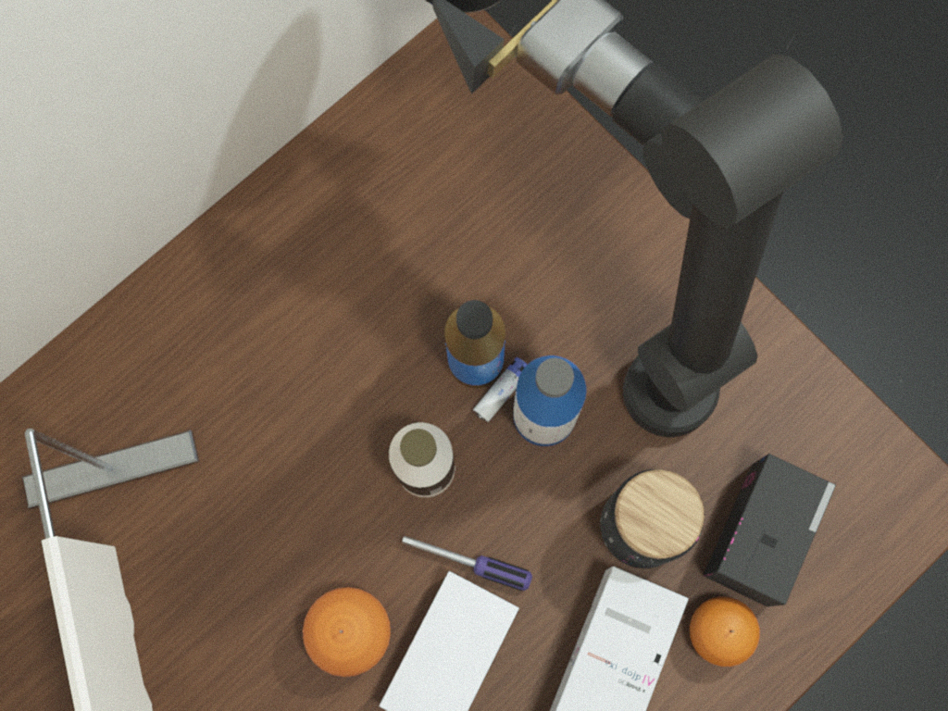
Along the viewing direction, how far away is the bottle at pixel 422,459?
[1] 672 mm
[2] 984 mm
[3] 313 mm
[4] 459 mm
2
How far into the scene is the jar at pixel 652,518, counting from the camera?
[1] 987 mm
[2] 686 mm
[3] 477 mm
1
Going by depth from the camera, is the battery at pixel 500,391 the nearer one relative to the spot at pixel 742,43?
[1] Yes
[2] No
1
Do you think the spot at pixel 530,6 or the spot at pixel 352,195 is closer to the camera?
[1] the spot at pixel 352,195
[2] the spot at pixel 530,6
1
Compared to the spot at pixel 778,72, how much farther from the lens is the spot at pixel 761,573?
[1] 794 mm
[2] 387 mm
2
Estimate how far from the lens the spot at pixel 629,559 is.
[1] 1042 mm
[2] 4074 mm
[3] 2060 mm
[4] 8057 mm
1
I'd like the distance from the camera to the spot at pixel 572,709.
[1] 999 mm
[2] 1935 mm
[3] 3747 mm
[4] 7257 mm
1
